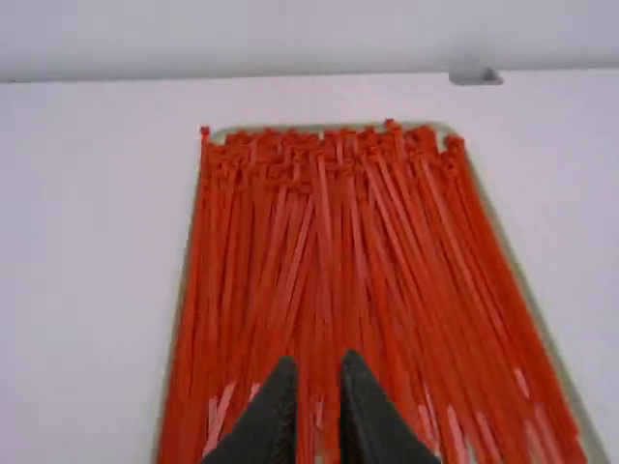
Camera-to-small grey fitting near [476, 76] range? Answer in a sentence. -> Looking through the camera, the small grey fitting near [476, 76] is about 492 millimetres away.
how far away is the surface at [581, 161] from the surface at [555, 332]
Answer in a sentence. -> From the surface at [555, 332] to the surface at [581, 161] it is 212 millimetres.
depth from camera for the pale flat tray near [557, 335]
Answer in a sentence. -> In camera coordinates, the pale flat tray near [557, 335] has a depth of 272 millimetres.
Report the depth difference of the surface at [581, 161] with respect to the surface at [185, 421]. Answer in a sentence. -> The difference in camera distance, the surface at [581, 161] minus the surface at [185, 421], is 165 millimetres.
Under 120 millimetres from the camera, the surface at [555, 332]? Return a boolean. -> false
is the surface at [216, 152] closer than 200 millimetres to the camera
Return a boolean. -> false
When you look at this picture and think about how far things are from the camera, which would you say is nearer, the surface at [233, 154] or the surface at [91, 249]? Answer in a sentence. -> Between the surface at [233, 154] and the surface at [91, 249], the one that comes first in depth is the surface at [91, 249].
